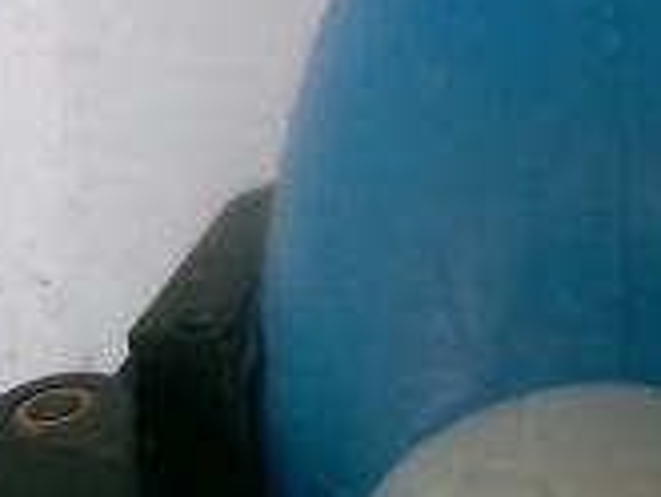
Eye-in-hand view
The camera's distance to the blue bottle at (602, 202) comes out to 2.7 inches.
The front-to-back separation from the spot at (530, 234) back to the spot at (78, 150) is 6.9 inches.
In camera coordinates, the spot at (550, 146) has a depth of 2.8 inches.
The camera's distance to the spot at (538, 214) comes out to 2.8 inches.
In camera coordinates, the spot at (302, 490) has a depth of 3.1 inches.
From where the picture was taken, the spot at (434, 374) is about 2.8 inches away.
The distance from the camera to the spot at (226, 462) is 3.2 inches.
